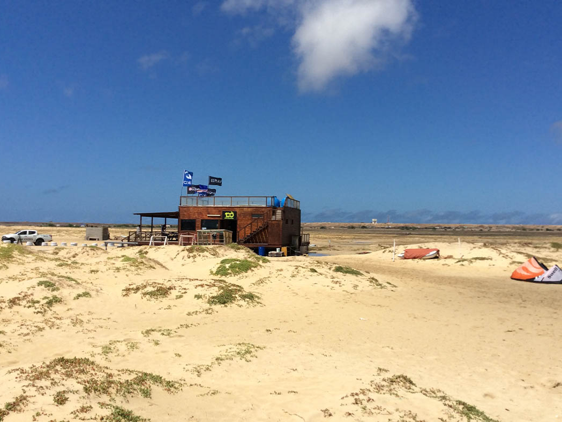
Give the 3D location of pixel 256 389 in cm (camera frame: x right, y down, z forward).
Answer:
(-46, 340, 767)

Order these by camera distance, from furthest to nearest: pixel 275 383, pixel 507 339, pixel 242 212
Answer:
pixel 242 212 → pixel 507 339 → pixel 275 383

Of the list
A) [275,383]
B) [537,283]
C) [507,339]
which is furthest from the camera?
[537,283]

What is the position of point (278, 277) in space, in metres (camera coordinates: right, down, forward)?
(-0.13, 3.37, 20.39)

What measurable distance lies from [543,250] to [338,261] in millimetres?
22061

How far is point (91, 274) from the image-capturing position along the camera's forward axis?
1806 centimetres

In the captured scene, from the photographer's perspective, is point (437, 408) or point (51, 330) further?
point (51, 330)

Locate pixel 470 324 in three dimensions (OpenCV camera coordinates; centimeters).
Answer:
(683, 408, 1440)

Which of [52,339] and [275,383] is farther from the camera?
[52,339]

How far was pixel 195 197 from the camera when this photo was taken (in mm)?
39184

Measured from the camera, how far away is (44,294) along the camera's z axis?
1358 centimetres

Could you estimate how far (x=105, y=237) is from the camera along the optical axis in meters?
51.5

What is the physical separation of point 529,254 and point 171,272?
103ft

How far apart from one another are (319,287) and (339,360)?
9.69 meters

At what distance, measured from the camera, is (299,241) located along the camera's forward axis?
43225mm

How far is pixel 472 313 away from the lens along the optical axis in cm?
1623

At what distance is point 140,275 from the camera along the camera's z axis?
19.1 metres

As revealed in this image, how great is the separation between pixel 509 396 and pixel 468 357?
233 centimetres

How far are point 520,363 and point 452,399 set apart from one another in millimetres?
3891

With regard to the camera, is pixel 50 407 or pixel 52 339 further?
pixel 52 339

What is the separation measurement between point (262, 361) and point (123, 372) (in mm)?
3089

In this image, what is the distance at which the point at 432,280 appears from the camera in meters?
26.3

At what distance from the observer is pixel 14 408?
16.9 ft
